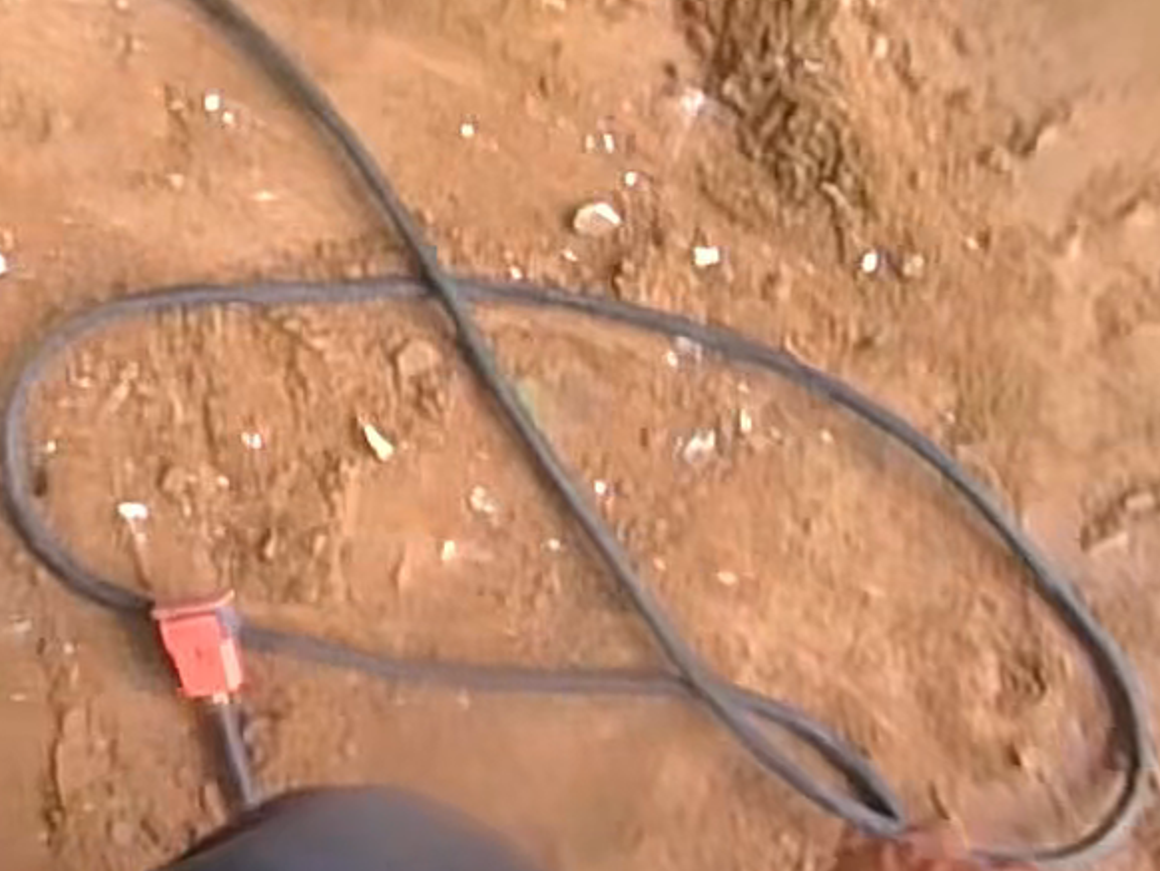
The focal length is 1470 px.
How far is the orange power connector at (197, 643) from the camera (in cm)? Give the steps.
Opposite edges: (202, 599), (215, 705)
Physical span ≈ 5.1 cm
Span in pixels = √((215 - 202)² + (705 - 599)²) = 107 px
Depth = focal length · physical span / span in pixels = 1470 · 5.1 / 107 = 70.1 cm
